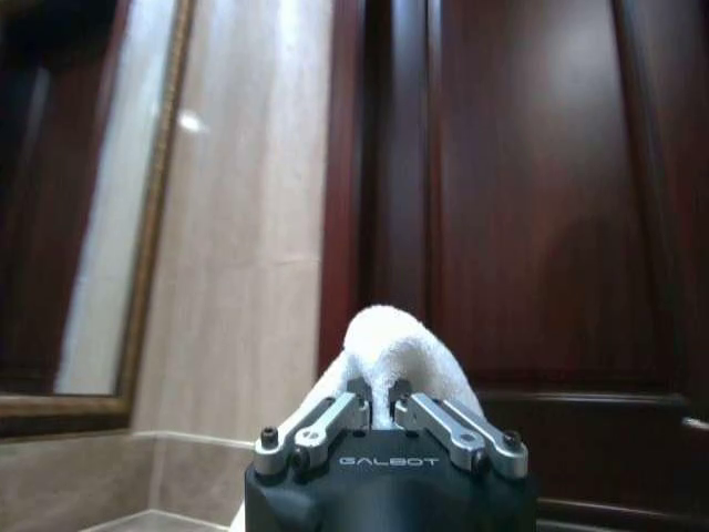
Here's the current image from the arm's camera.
What's the distance from my viewpoint to the towel at column 393, row 350 in metres?
It's roughly 0.203 m from the lens.
depth of point column 453, row 446
Answer in metres.
0.124 m from the camera.
